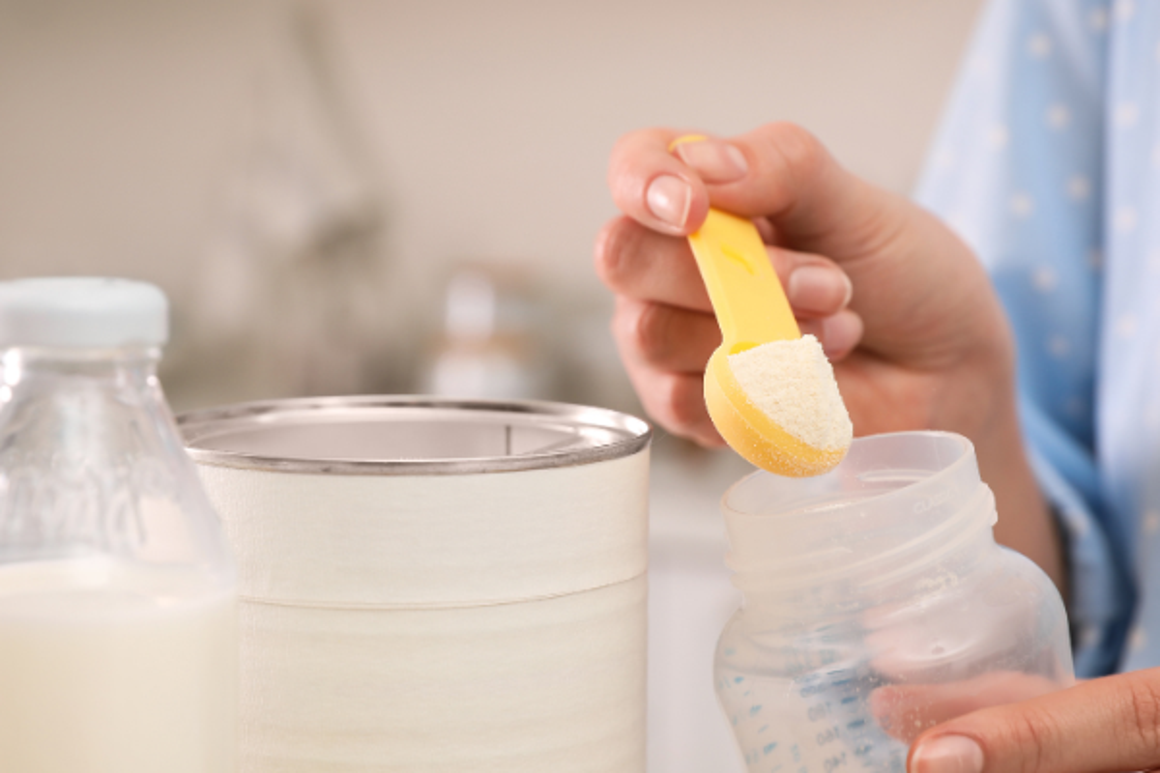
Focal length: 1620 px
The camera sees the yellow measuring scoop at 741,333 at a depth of 351 millimeters.
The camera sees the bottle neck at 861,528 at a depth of 332 millimeters.
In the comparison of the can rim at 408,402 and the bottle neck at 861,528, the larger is the can rim.
